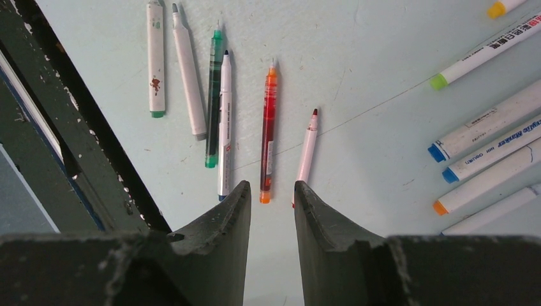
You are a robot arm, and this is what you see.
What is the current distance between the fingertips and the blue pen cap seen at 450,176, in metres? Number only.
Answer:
0.143
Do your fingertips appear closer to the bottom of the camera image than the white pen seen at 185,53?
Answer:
yes
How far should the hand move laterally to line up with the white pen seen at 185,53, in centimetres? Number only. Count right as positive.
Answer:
-7.1
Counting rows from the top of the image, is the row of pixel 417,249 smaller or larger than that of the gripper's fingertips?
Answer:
larger
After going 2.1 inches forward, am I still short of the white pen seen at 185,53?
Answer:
yes
